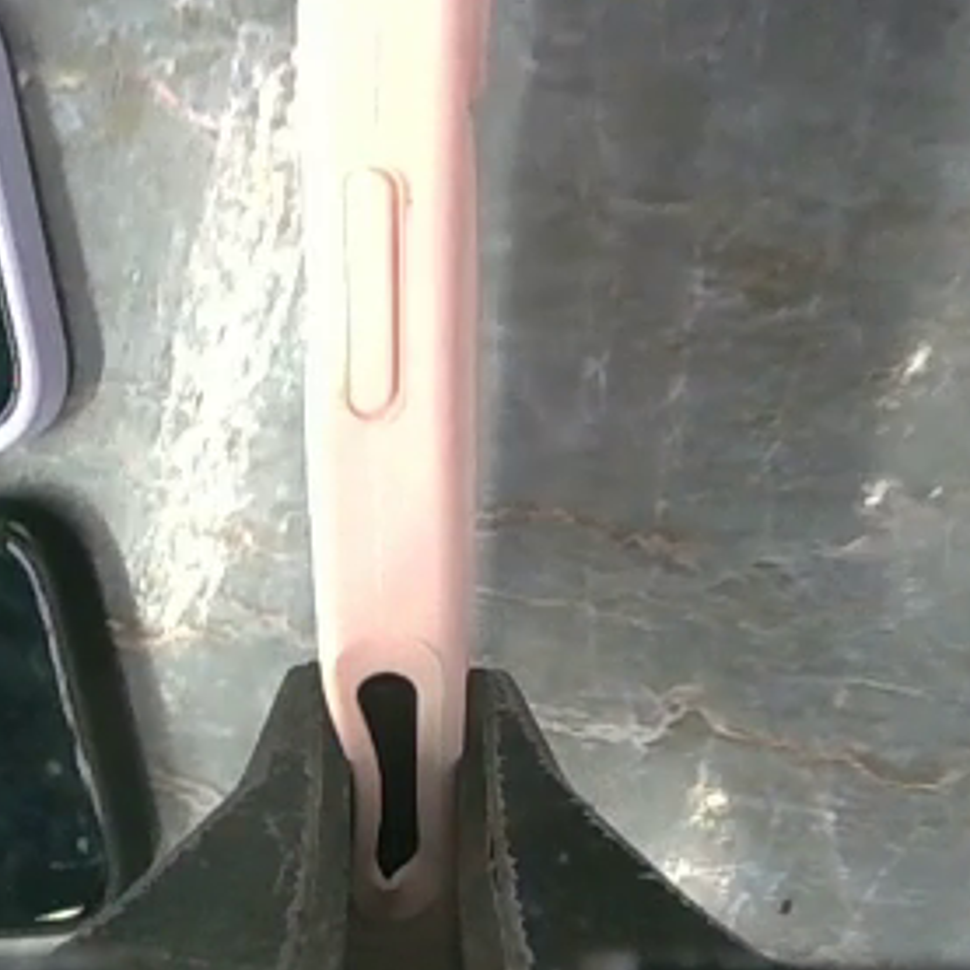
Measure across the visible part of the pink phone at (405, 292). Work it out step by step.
Actual size ≈ 1.2 cm
Endpoints: (309, 292), (474, 292)
Size in the image = 474 - 309 = 165 px
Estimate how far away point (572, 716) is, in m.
0.217
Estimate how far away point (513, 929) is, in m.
0.081
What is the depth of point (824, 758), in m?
0.209
